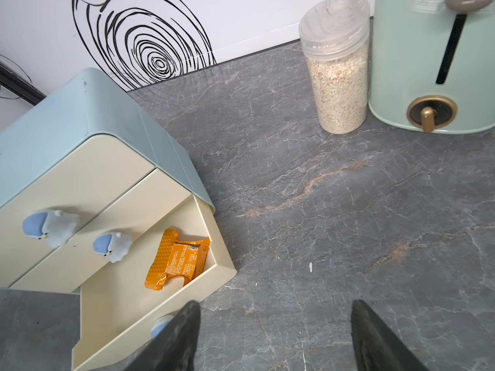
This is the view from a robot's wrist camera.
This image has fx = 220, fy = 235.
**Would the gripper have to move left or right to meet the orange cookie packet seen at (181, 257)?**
left

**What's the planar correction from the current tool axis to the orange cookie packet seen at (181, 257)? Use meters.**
0.114 m to the left, 0.103 m down

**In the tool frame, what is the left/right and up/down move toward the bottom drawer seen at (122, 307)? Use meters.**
0.196 m to the left, 0.169 m down

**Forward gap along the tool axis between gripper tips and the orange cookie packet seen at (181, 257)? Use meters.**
0.133 m

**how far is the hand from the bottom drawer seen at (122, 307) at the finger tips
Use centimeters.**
28.5 cm

